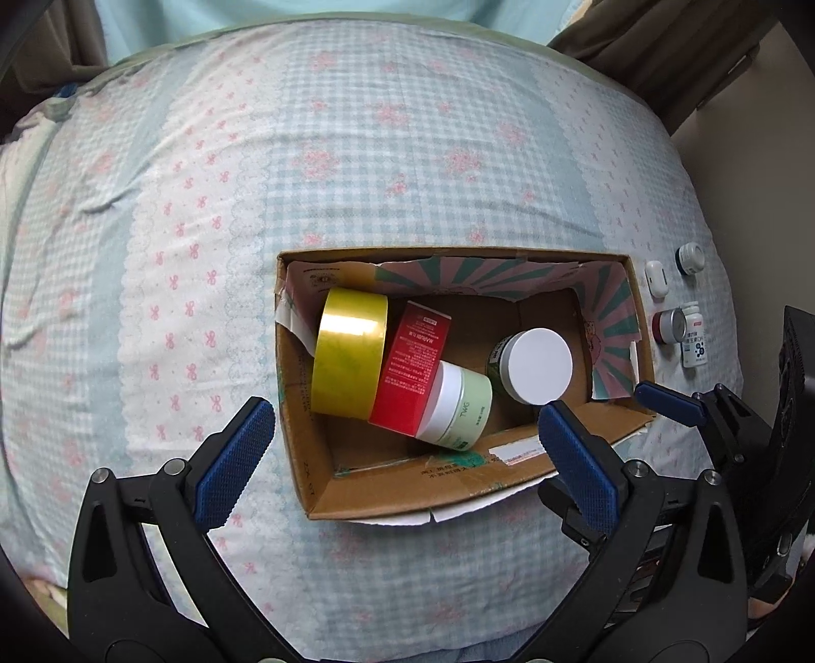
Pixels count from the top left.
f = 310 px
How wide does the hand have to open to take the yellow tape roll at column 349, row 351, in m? ~0.042 m.
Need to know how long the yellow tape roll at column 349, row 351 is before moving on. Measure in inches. ~3.4 in.
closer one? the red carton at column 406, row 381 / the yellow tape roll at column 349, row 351 The yellow tape roll.
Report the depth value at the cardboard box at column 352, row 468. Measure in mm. ~249 mm.
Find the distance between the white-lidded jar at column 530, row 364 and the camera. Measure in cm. ~25.3 cm.
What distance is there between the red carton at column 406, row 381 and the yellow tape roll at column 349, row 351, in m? ~0.069 m.
